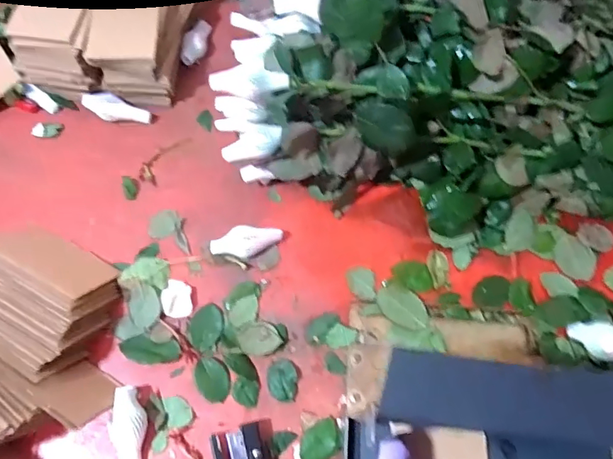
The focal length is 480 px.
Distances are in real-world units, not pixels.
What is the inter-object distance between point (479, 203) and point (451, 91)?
0.14m

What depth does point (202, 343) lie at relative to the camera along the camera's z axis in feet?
1.69

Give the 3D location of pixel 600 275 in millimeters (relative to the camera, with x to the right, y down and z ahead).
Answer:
(343, 54, 558)

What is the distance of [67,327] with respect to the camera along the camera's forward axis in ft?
1.51

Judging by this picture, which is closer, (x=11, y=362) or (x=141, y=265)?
(x=11, y=362)

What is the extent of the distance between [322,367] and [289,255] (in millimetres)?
132

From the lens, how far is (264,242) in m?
0.54

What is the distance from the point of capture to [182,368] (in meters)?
0.51

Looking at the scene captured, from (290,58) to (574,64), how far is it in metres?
0.32

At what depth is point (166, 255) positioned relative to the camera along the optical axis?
1.810 ft

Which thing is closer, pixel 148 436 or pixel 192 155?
pixel 148 436

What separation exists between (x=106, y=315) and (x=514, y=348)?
435 mm

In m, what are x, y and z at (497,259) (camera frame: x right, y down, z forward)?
(0.223, 0.035, 0.561)

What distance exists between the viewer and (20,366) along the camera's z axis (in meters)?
0.44

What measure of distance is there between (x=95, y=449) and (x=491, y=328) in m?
0.42

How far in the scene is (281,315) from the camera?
53.3cm

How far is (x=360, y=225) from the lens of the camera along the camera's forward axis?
1.900 feet

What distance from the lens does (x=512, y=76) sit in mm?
511

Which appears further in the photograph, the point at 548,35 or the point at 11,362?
the point at 548,35

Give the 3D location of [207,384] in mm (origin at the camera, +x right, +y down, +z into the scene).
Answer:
(-102, 161, 499)

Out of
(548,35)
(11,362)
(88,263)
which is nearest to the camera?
(11,362)

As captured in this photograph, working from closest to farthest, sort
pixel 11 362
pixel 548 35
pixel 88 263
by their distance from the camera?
1. pixel 11 362
2. pixel 548 35
3. pixel 88 263

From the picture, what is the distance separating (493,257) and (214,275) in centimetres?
32.5
